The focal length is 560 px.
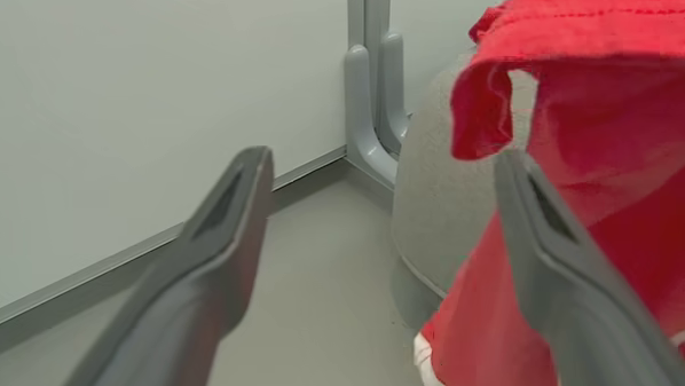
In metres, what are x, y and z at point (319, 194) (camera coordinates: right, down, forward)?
(-0.037, 0.001, 0.916)

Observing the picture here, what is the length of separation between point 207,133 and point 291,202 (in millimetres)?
229

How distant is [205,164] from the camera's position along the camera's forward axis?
73.0 cm

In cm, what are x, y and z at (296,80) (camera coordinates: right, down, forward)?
(-6.2, -15.4, 75.7)

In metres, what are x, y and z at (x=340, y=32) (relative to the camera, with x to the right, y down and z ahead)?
(-0.001, -0.223, 0.764)

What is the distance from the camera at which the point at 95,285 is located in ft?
2.524

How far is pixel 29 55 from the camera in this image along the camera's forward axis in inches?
21.35

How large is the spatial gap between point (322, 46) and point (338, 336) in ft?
1.259

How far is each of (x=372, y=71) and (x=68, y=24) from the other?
426 mm

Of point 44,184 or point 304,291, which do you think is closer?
point 44,184

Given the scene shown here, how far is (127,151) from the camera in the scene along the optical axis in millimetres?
655

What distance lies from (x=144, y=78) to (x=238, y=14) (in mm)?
133

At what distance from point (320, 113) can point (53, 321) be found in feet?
1.469

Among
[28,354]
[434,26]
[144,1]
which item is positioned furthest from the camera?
[434,26]

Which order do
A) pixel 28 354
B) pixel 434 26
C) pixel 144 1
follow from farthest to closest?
pixel 434 26 → pixel 28 354 → pixel 144 1

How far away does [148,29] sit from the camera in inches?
23.69

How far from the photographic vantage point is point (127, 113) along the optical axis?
63.3 centimetres

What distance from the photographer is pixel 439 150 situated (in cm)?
52.3

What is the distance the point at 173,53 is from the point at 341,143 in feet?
1.034

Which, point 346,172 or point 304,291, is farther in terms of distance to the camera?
point 346,172

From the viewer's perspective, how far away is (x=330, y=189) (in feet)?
3.035

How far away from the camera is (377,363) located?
0.666 meters

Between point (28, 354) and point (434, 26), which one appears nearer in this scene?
point (28, 354)
